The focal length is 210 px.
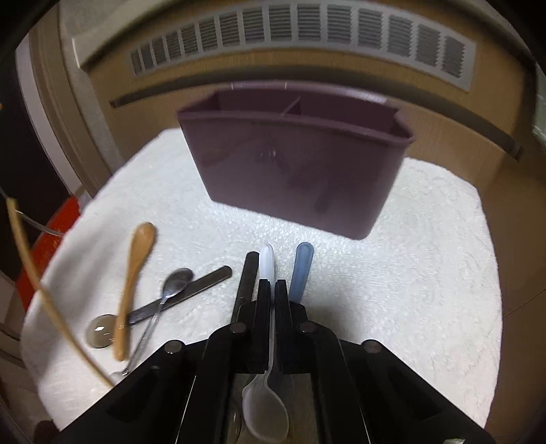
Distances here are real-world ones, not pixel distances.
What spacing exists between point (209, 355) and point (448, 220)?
26.0 centimetres

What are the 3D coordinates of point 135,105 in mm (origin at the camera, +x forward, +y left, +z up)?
(340, 310, 287)

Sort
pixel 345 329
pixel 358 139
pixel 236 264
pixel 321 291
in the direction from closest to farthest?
1. pixel 358 139
2. pixel 345 329
3. pixel 321 291
4. pixel 236 264

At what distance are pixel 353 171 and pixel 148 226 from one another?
7.86 inches

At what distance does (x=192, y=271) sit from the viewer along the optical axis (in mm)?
173

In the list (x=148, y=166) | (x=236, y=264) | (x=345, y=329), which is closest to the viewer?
(x=345, y=329)

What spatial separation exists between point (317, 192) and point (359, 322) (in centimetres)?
10.3

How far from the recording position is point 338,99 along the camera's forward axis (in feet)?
0.496

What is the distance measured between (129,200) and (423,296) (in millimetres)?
357

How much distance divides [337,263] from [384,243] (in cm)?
5.2

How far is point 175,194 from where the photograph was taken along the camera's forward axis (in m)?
0.236

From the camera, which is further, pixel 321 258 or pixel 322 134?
pixel 321 258

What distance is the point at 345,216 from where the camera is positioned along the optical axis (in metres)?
0.163

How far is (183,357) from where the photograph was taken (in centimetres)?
6.3

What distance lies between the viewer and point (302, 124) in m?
0.113

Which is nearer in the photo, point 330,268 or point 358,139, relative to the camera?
point 358,139

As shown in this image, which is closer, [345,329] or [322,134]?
[322,134]

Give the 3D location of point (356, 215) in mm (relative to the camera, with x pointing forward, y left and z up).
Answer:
(156, -67, 13)

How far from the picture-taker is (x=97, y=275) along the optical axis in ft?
0.570

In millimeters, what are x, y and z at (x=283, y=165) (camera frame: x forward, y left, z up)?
(146, -8, 47)

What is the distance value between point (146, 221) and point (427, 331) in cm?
30.2

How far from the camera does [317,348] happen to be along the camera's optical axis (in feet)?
0.220

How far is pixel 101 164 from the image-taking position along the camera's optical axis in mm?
436
